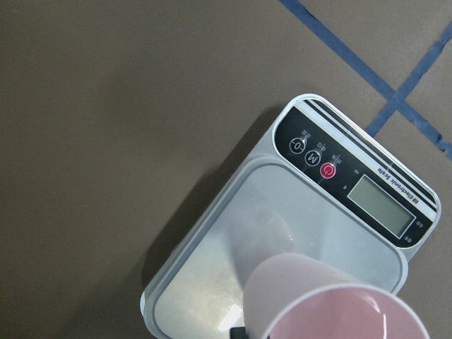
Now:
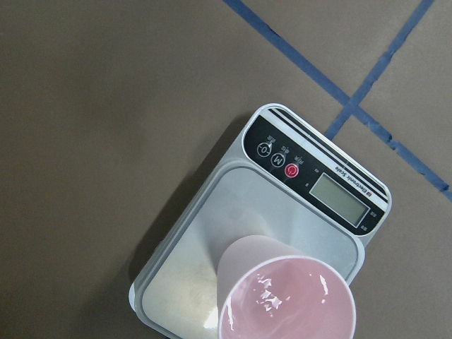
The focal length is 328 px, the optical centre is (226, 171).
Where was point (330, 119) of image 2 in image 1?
[371, 114]
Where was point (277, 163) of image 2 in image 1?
[312, 161]
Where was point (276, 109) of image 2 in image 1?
[313, 101]
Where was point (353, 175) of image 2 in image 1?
[398, 178]
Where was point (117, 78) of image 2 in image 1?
[137, 62]
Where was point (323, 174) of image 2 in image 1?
[364, 176]
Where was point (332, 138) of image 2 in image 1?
[373, 135]
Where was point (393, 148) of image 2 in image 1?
[443, 150]
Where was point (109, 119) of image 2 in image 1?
[127, 106]
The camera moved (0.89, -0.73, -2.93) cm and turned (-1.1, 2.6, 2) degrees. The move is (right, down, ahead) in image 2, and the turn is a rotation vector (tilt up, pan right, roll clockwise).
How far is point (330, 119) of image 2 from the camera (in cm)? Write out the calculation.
In image 1: (371, 114)
Lens distortion: small
With the camera's turn undone = (371, 114) rotated by (1.1, -2.6, -2) degrees = (352, 104)
Shift in x = 352 - 330 = 22 px
Pixels from centre = 352 - 226 = 126 px
Depth = (focal length * move right - pixels from centre * move ahead) / shift = (328 * 0.89 - 126 * (-2.93)) / 22 = (291.92 - (-369.18)) / 22 = 661.1 / 22 = 30.1 cm
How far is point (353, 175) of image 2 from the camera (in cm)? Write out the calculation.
In image 1: (398, 178)
Lens distortion: small
With the camera's turn undone = (398, 178) rotated by (1.1, -2.6, -2) degrees = (379, 166)
Shift in x = 379 - 353 = 26 px
Pixels from centre = 379 - 226 = 153 px
Depth = (focal length * move right - pixels from centre * move ahead) / shift = (328 * 0.89 - 153 * (-2.93)) / 26 = (291.92 - (-448.29)) / 26 = 740.21 / 26 = 28.5 cm
